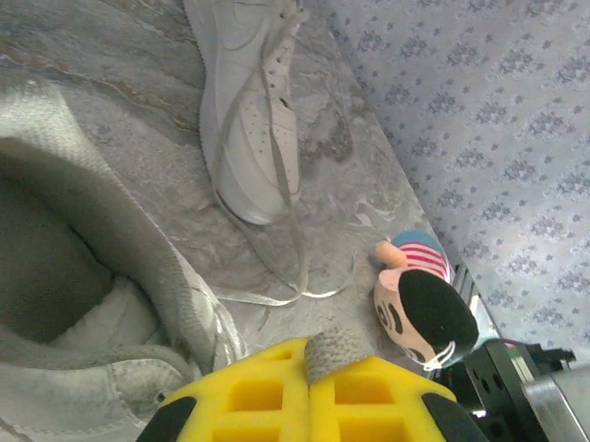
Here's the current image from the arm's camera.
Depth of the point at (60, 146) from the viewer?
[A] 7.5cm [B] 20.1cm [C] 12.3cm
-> C
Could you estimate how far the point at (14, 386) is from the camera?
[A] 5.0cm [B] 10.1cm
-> B
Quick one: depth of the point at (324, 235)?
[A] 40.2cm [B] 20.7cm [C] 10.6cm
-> A
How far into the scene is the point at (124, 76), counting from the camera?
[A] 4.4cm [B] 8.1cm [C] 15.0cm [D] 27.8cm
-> D
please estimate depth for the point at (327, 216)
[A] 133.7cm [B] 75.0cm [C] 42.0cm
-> C
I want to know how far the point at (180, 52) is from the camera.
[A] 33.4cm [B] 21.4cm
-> A
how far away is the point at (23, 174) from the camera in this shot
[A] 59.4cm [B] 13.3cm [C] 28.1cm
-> B
